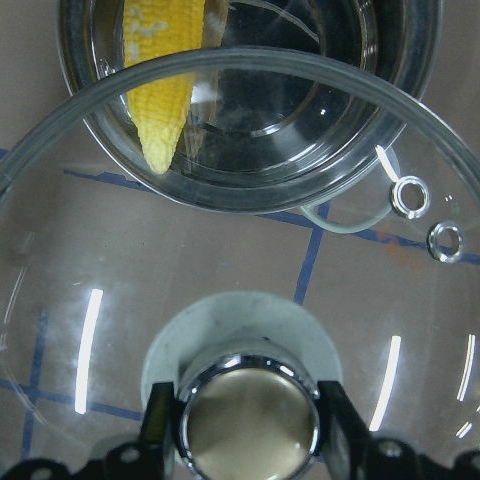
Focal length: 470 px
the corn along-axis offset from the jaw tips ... 192 mm.
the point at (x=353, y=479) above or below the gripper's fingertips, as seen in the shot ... Below.
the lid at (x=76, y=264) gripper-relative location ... 145 mm left, 1 mm up and 299 mm forward.
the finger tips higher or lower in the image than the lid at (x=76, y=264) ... Lower.
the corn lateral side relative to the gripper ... Left.
